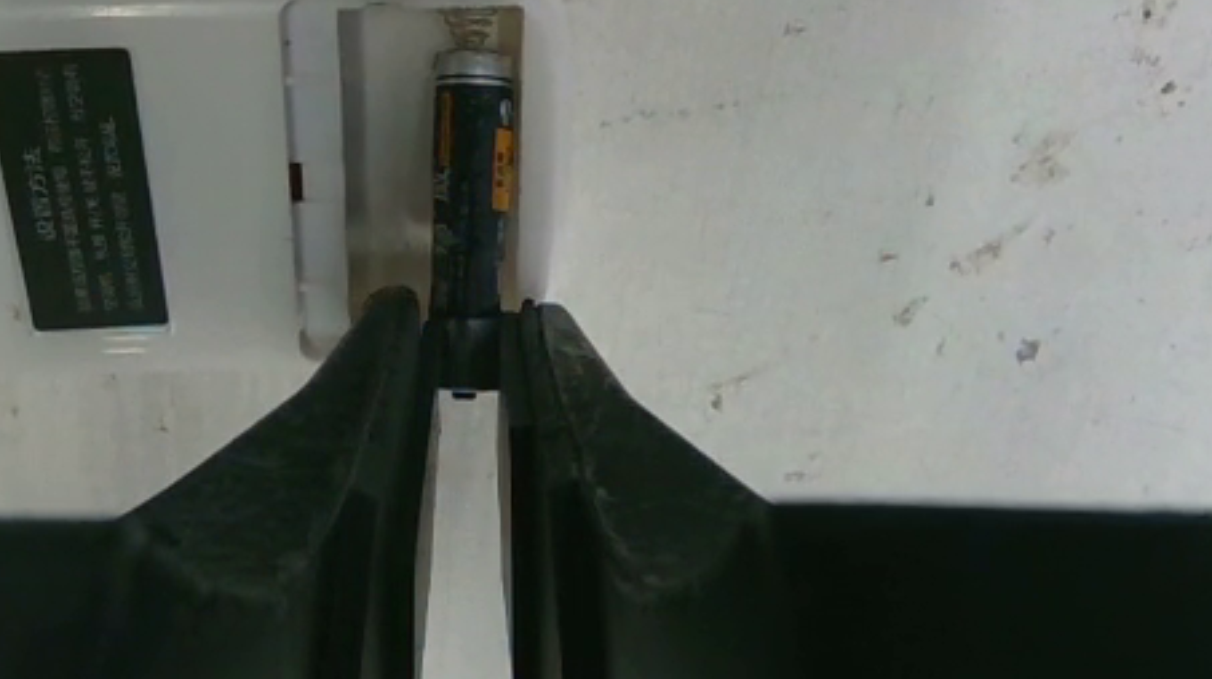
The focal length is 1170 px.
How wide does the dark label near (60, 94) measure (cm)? about 1.6 cm
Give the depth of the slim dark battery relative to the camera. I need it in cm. about 14.0 cm
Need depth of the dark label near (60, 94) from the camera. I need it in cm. about 13.4 cm
